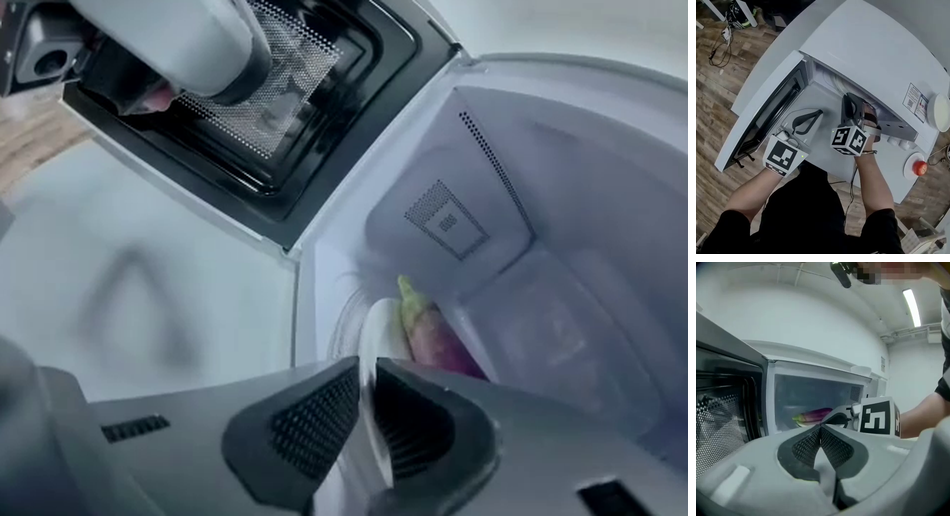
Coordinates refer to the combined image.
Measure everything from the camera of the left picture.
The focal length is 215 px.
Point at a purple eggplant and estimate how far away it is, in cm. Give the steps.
Location: (436, 335)
Edges: (410, 350), (449, 322)
Apparent size = √((449 − 410)² + (350 − 322)²) = 48 px
Real size ≈ 3.2 cm
Distance from the camera = focal length × real size ÷ apparent size = 215 × 3.2 ÷ 48 = 14.3 cm
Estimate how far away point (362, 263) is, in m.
0.225
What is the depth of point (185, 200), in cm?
17.3
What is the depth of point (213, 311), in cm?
14.3
